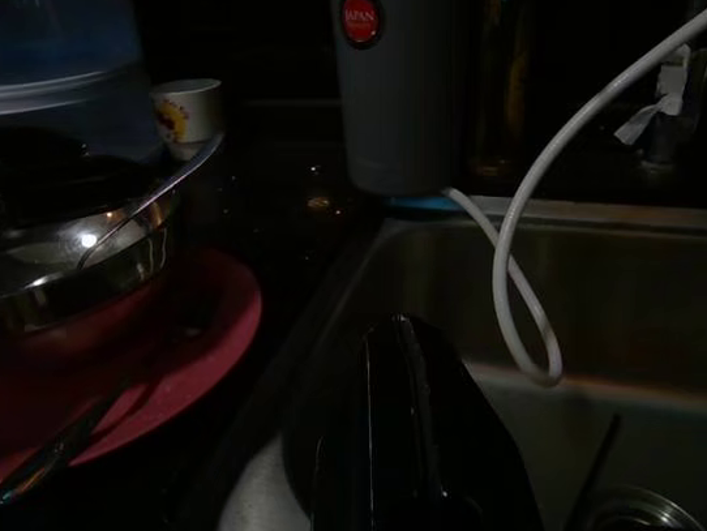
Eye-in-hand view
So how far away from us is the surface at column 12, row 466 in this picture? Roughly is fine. 0.24 m
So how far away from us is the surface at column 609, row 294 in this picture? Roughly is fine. 0.50 m
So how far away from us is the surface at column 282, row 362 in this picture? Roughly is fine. 0.33 m
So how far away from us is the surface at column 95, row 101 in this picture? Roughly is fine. 0.54 m
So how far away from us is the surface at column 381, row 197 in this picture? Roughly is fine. 0.53 m
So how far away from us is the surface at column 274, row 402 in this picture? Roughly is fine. 0.32 m
